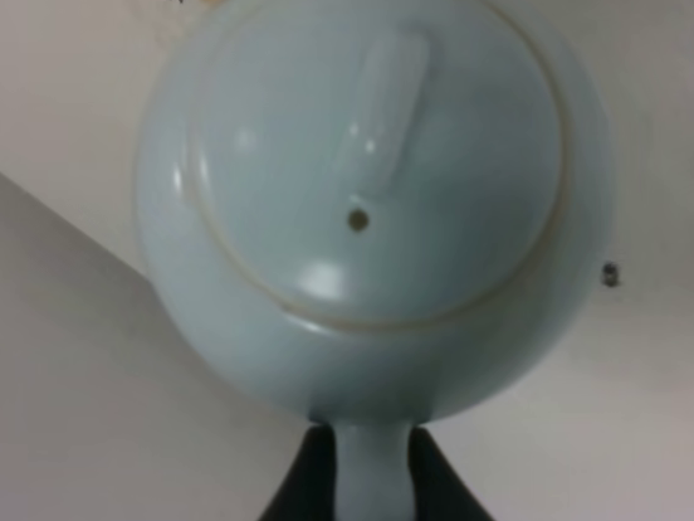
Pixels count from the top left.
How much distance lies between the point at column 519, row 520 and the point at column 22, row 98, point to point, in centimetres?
About 31.9 centimetres
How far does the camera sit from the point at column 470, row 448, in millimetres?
About 363 millimetres
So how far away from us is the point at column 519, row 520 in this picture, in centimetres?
About 38.6 centimetres
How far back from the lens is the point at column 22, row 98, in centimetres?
About 36.8 centimetres
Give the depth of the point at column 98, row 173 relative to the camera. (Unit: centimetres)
About 37.9 centimetres
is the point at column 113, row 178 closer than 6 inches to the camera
No
